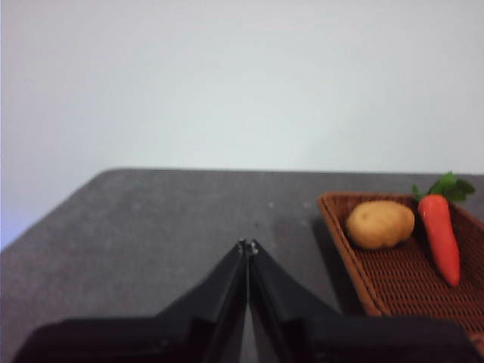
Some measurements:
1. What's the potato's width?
It's about 87mm across.
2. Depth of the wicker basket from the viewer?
404mm, roughly.
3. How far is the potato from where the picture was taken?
Depth: 438mm.
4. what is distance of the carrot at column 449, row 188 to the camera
About 483mm.
